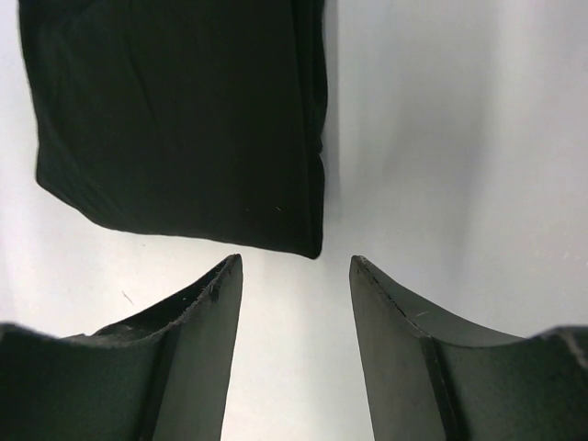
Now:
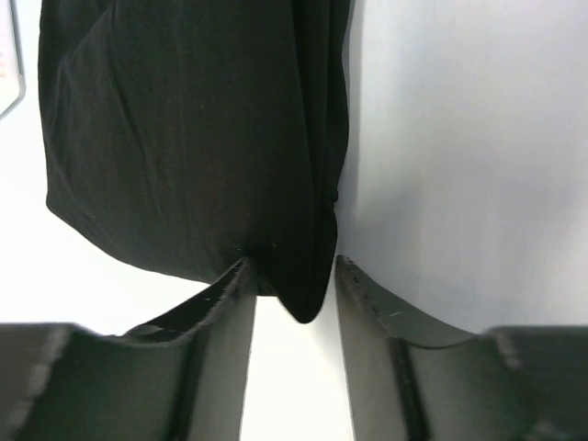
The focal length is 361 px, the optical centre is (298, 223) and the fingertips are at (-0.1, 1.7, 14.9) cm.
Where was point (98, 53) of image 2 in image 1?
[110, 34]
